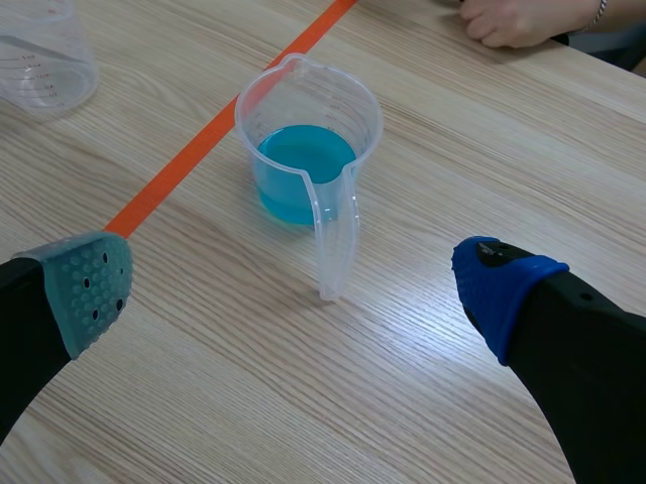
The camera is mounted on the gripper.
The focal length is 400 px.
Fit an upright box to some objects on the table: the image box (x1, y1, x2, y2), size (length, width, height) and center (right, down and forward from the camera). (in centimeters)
- clear plastic measuring cup: [235, 54, 383, 300]; [13.8, 9.1, 8.7]; [-1.6, -4.3, 27.8] cm

